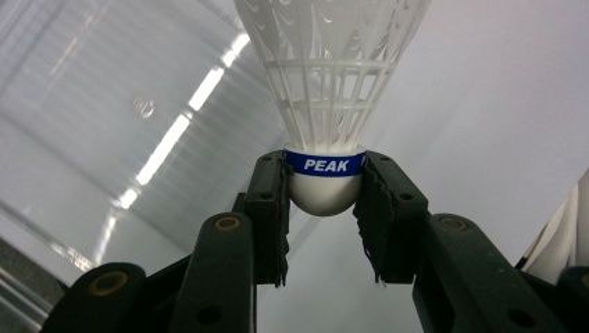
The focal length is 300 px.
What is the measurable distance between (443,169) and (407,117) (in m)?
0.051

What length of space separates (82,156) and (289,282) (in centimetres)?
19.3

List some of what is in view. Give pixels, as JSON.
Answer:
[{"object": "white shuttlecock", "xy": [331, 89]}]

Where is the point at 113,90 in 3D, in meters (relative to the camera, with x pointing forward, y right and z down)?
(0.236, -0.143, -0.060)

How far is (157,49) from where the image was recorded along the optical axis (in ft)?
0.770

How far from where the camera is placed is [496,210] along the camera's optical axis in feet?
0.787

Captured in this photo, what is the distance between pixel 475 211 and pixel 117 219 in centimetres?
28.7

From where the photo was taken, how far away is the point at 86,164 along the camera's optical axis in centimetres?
23.8

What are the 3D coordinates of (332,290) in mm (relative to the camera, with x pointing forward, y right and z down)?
(243, 31, 100)

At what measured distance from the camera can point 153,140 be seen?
23.7cm

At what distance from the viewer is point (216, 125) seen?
0.237m

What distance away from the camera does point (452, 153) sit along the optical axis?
0.238 m

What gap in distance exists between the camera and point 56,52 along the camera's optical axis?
0.234 metres

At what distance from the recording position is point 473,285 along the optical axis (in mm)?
49

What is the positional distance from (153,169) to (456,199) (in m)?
0.242
